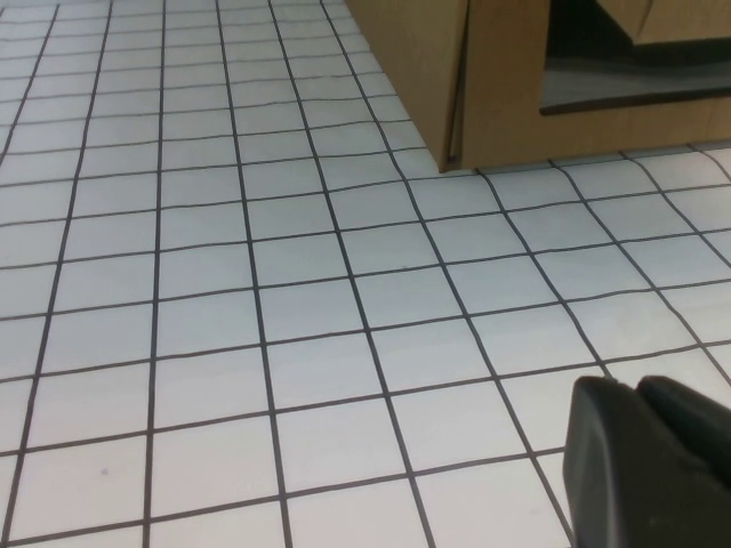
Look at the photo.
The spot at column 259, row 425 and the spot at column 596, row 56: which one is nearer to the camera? spot at column 259, row 425
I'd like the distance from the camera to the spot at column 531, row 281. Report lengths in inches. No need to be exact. 13
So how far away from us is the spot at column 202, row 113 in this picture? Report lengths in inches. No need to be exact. 18
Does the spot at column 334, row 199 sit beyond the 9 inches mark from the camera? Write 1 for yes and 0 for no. 1
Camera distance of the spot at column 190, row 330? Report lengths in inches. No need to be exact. 12
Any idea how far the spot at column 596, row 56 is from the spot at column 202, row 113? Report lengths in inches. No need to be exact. 10
